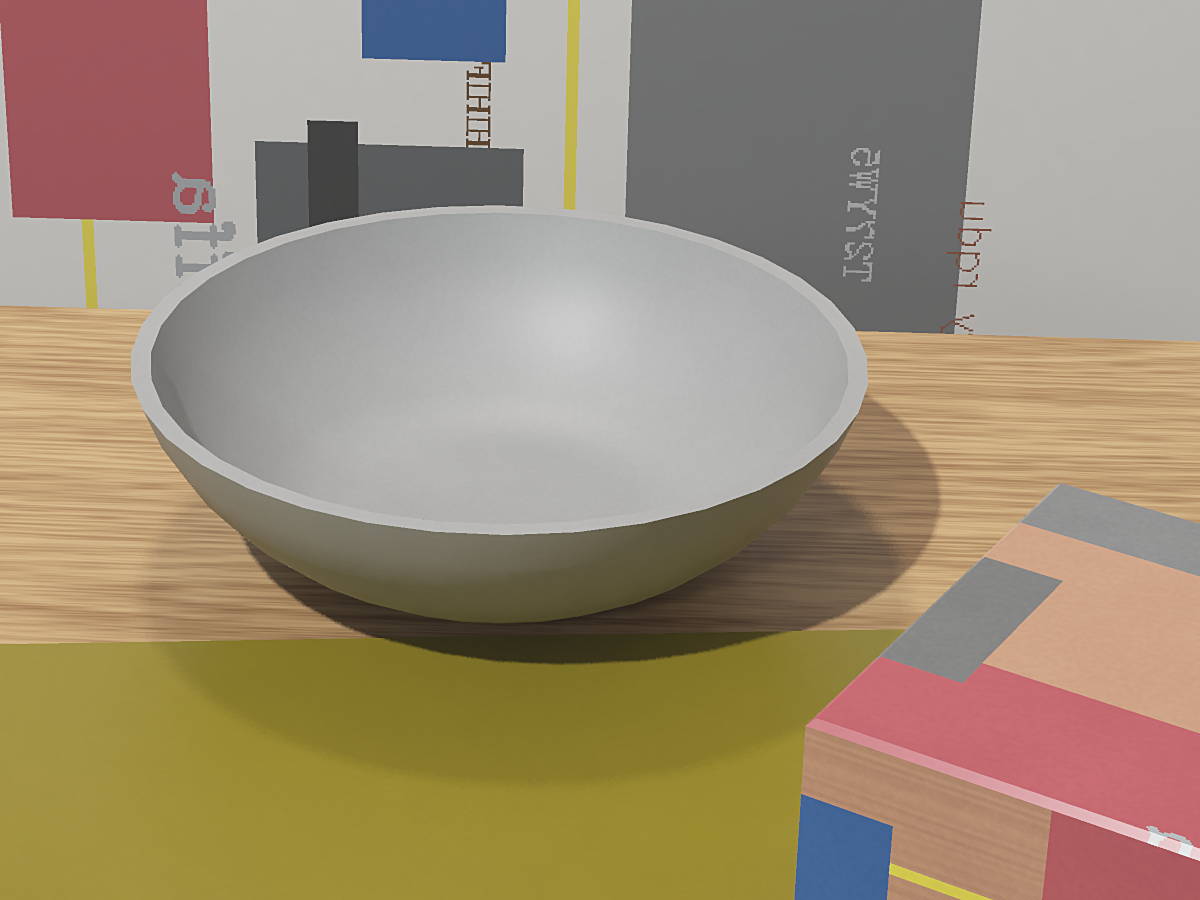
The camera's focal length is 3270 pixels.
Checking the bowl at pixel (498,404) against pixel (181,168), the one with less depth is the bowl at pixel (498,404).
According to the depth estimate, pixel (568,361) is 55 cm from the camera.
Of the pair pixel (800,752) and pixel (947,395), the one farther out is pixel (947,395).
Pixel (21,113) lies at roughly 84 cm from the camera.
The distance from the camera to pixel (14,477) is 53 cm.
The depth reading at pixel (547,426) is 54 cm.
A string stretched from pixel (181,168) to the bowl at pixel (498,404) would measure 33 cm.
